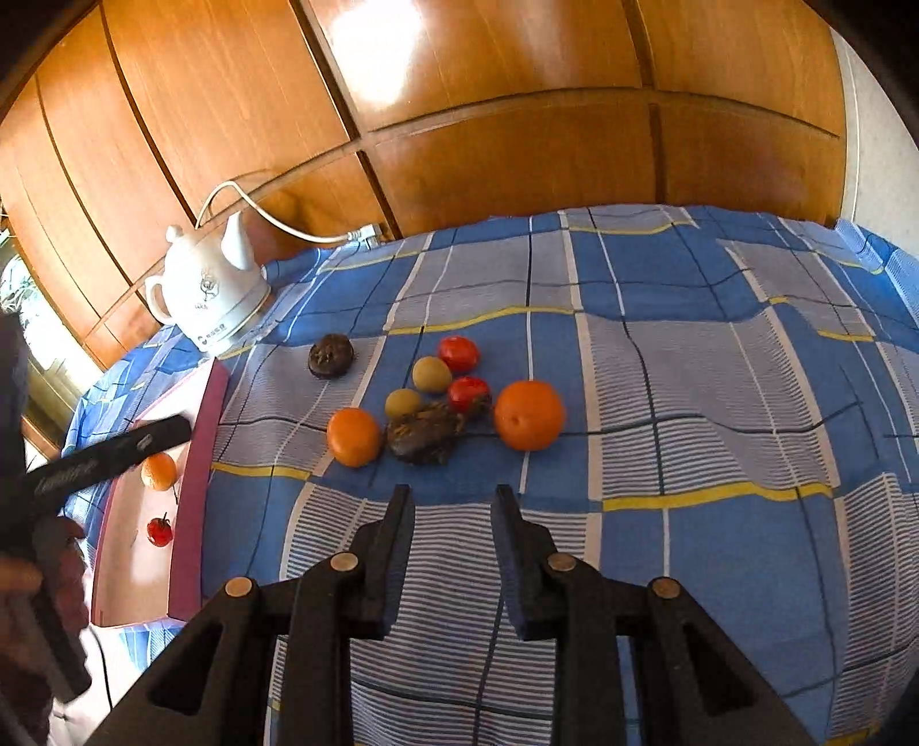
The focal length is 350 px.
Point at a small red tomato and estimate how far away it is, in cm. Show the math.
Position in the image: (458, 350)
Edge pixels: (445, 337), (472, 368)
Size in the image = √((472 - 445)² + (368 - 337)²) = 41 px
True size ≈ 3.0 cm
Distance from the camera = focal length · true size / size in the image = 350 · 3.0 / 41 = 25.6 cm
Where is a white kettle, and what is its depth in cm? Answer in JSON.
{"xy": [212, 288], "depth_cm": 36.4}
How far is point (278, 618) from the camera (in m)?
0.059
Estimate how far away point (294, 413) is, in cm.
27.5
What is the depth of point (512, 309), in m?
0.273
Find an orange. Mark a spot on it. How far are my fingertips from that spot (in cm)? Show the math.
Where the fingertips would meet: at (455, 497), depth ≈ 12.9 cm
Orange: at (528, 407), depth ≈ 18.1 cm
Ahead = object depth - fingertip depth = 18.1 - 12.9 = 5.2 cm
Right of the fingertips ≈ 3.8 cm
Down from the fingertips ≈ -3.3 cm
Total distance = √(ahead² + right² + down²) = √(5.2² + 3.8² + (-3.3)²) = 7.2 cm
